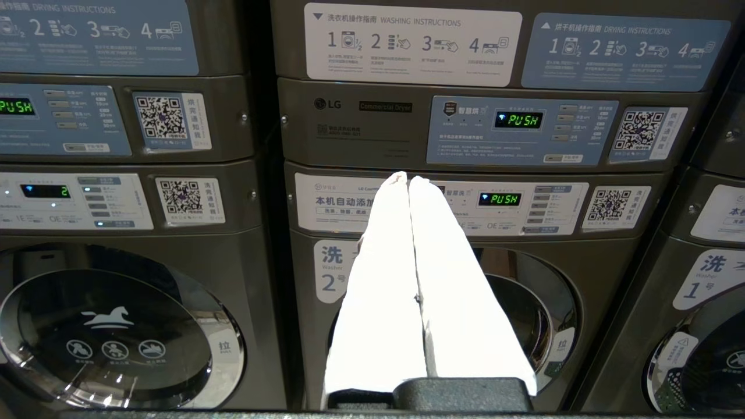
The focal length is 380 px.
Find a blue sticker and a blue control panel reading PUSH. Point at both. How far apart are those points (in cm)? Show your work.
Blue sticker: at (593, 53), depth ~ 52.3 cm
Blue control panel reading PUSH: at (490, 131), depth ~ 57.1 cm
Gap in the image plane ~ 16.3 cm
Depth gap = 57.1 - 52.3 = 4.8 cm
Straight-line distance = sqrt(gap in the image plane**2 + depth gap**2) = sqrt(16.3**2 + 4.8**2) = 17.0 cm
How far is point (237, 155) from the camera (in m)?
0.609
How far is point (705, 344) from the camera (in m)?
0.808
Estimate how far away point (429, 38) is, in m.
0.506
